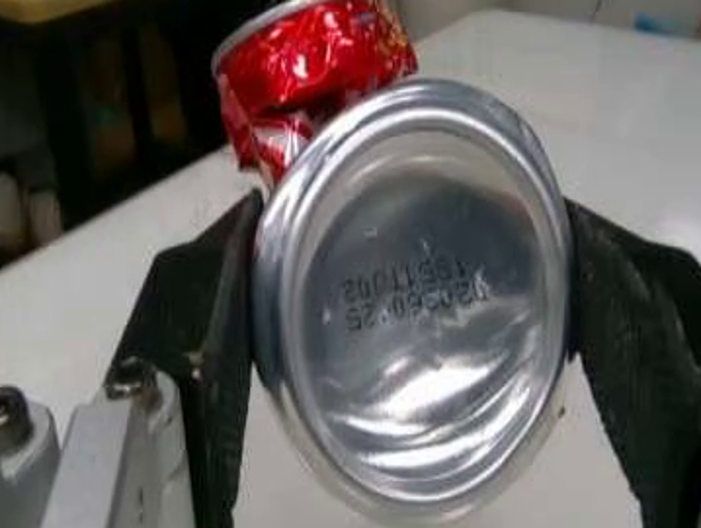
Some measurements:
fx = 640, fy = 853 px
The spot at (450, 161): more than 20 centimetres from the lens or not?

no

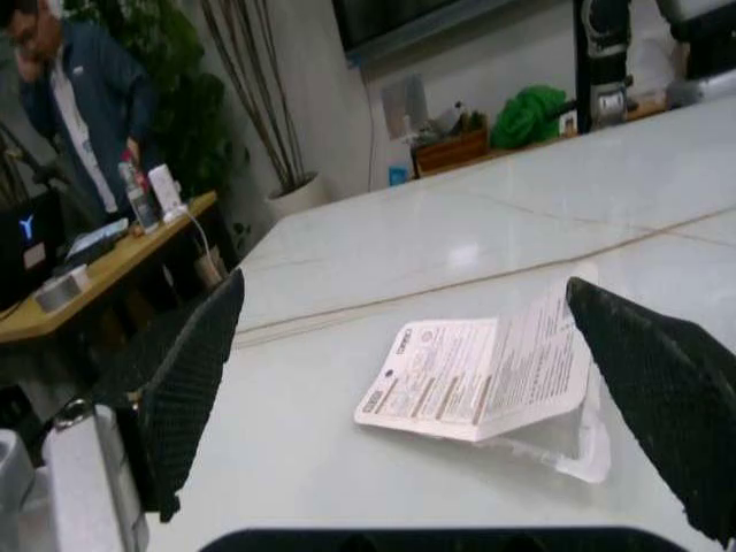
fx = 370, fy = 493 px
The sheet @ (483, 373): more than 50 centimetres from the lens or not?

no

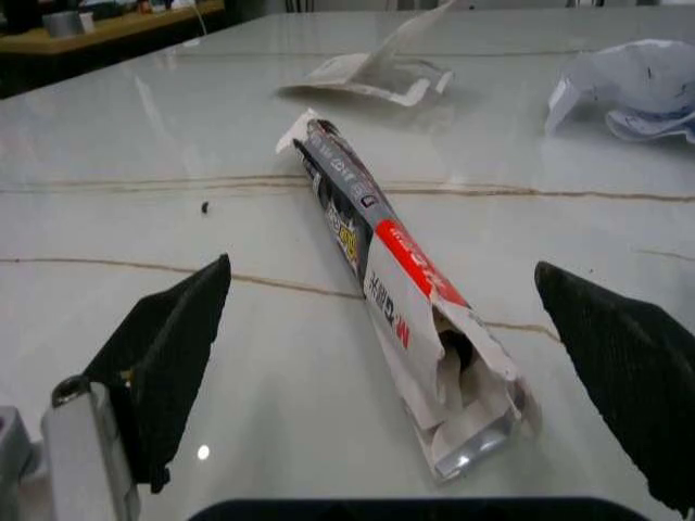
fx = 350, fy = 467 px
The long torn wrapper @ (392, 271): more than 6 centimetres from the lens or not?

yes

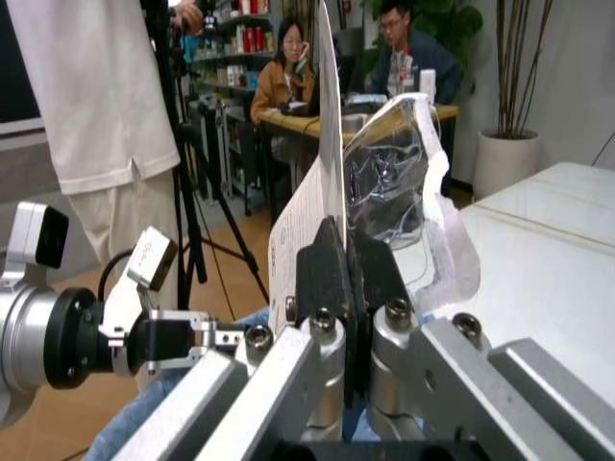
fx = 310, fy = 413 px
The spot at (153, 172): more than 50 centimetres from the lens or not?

yes

